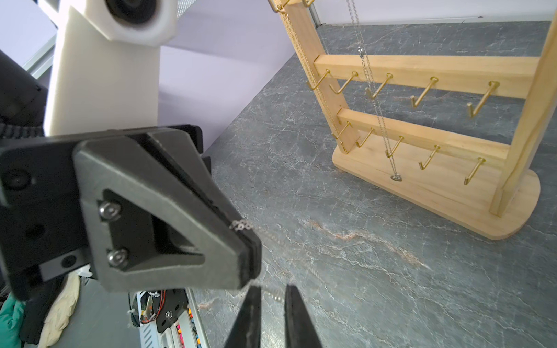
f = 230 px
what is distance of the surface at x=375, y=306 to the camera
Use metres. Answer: Roughly 0.288 metres from the viewpoint.
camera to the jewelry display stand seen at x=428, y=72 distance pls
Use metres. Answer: Roughly 0.201 metres from the viewpoint.
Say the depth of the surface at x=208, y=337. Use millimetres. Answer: Maybe 375 millimetres.
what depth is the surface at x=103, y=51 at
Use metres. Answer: About 0.085 metres.
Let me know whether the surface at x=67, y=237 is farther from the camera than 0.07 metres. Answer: yes
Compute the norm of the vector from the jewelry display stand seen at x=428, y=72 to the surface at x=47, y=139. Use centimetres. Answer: Estimated: 25.3 centimetres.
